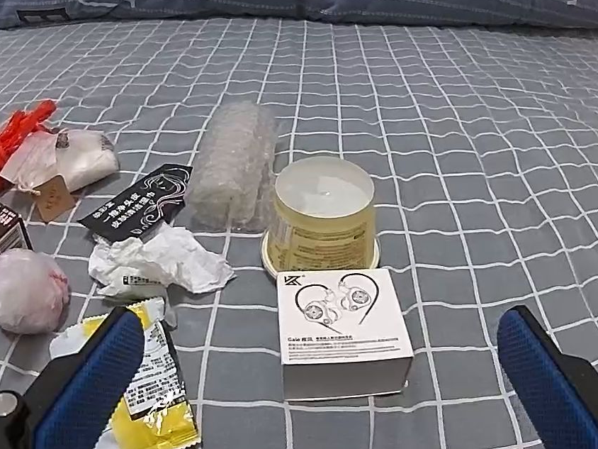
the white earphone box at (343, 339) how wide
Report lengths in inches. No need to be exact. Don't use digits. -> Three inches.
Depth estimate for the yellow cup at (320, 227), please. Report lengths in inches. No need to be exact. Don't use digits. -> Ten inches.
